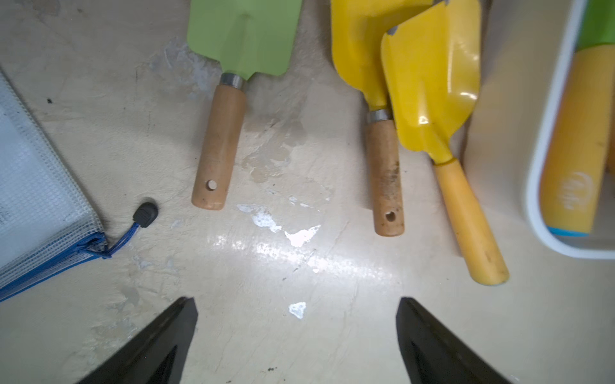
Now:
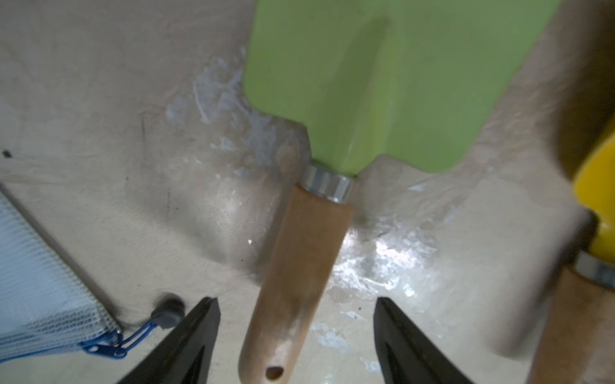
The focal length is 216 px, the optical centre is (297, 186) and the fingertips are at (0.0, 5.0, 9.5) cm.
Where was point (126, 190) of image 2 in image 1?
[123, 116]
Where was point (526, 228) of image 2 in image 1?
[342, 109]
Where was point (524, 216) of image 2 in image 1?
[338, 102]
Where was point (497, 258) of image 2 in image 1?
[336, 131]
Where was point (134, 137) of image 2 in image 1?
[130, 81]
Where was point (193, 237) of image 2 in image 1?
[164, 145]
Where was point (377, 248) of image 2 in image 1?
[272, 135]
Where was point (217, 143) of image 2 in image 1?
[177, 80]
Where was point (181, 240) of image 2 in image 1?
[156, 149]
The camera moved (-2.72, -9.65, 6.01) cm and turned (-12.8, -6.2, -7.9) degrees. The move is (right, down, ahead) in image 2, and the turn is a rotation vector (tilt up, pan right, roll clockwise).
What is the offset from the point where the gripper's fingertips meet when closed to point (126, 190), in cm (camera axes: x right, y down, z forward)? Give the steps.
Match in image 1: (123, 116)
Lens distortion: small
With the camera's turn undone = (123, 116) rotated by (12.8, 6.2, 7.9) degrees = (156, 42)
Shift in y = 42 - 190 = -148 px
Pixels from centre = 42 - 186 = -144 px
Depth = (focal length * move down - pixels from centre * move ahead) / shift = (216 * (-9.65) - (-144) * 6.01) / (-148) = (-2084.4 - (-865.44)) / (-148) = -1218.96 / (-148) = 8.2 cm
Right of the camera = (x - centre x) * depth / focal length = (126 - 297) * 8.2 / 216 = -6.5 cm
Down from the camera = (y - centre y) * depth / focal length = (190 - 186) * 8.2 / 216 = 0.2 cm
From the fingertips = (right, down, depth) - fingertips = (-6.5, 0.2, 8.2) - (0.0, 5.0, 9.5) = (-6.5, -4.8, -1.3) cm
Between the fingers? no
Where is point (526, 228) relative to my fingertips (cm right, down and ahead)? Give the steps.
Match in image 1: (342, 109)
Lens distortion: small
With the camera's turn undone = (342, 109) rotated by (12.8, 6.2, 7.9) degrees = (389, 55)
Shift in y = 55 - 228 = -173 px
Pixels from centre = 55 - 186 = -131 px
Depth = (focal length * move down - pixels from centre * move ahead) / shift = (216 * (-9.65) - (-131) * 6.01) / (-173) = (-2084.4 - (-787.31)) / (-173) = -1297.09 / (-173) = 7.5 cm
Right of the camera = (x - centre x) * depth / focal length = (526 - 297) * 7.5 / 216 = 8.0 cm
Down from the camera = (y - centre y) * depth / focal length = (228 - 186) * 7.5 / 216 = 1.5 cm
From the fingertips = (right, down, depth) - fingertips = (8.0, 1.5, 7.5) - (0.0, 5.0, 9.5) = (8.0, -3.5, -2.0) cm
Between the fingers? no
